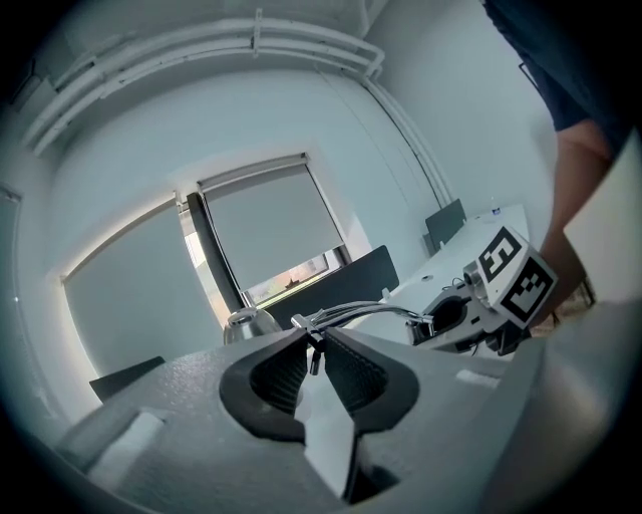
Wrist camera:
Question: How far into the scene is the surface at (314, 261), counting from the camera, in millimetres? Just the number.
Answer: 1240

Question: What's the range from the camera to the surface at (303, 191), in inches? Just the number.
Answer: 37.2

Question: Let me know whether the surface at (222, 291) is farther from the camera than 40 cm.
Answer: Yes.

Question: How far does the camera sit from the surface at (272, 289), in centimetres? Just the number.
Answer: 110.0

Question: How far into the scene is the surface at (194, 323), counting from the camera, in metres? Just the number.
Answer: 0.572

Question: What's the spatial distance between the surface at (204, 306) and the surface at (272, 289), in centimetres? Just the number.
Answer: 53.3

